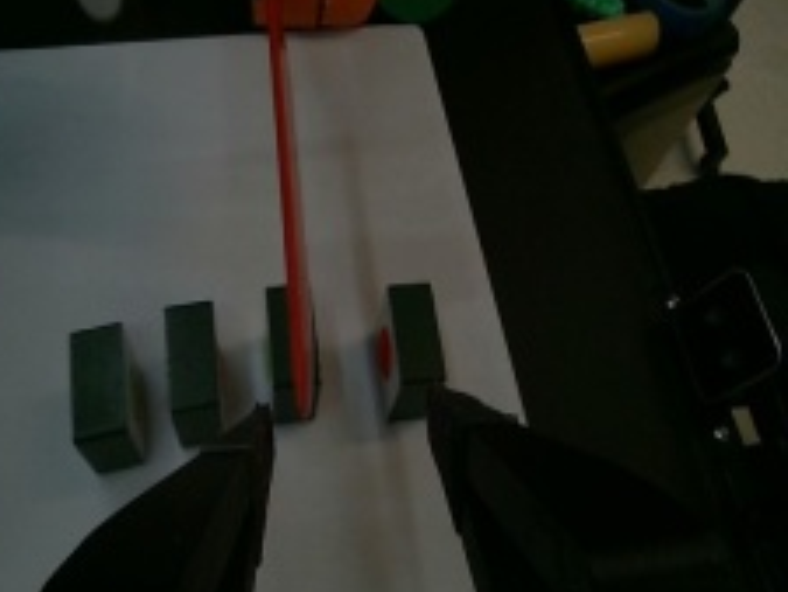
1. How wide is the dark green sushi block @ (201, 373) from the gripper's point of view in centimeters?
1.7
